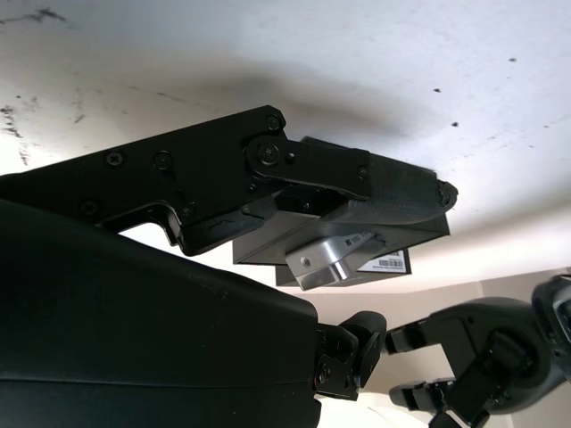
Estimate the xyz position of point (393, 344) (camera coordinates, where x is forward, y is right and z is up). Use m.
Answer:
(0.339, 0.098, -0.126)

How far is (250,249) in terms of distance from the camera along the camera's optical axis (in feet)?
0.605

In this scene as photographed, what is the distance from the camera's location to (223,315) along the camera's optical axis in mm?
70

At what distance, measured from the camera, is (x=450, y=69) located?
4.57 inches

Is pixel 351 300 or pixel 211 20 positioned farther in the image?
pixel 351 300

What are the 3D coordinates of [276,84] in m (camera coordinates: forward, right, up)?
(0.119, -0.006, 0.044)

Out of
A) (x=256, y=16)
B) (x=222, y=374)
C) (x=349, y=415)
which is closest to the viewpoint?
(x=222, y=374)

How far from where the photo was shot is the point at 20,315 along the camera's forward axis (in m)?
0.046

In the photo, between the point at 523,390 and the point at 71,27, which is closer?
the point at 71,27

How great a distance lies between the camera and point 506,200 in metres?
0.252

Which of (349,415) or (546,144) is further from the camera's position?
(349,415)

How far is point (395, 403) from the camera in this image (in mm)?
350

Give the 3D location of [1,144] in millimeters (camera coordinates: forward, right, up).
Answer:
(140, -117, 28)

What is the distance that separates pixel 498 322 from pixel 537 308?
0.029 metres

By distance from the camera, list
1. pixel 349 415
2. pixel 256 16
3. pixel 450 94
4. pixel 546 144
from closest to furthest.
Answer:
pixel 256 16 < pixel 450 94 < pixel 546 144 < pixel 349 415

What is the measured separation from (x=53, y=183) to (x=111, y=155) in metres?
0.012

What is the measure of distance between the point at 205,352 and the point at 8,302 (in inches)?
1.29

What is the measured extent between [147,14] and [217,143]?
0.040m

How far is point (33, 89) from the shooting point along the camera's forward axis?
0.114 metres

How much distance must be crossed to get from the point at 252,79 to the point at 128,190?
0.202 ft

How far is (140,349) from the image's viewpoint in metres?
0.057

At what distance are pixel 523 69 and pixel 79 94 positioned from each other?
0.150 metres

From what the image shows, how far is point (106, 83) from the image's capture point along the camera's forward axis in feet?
0.371
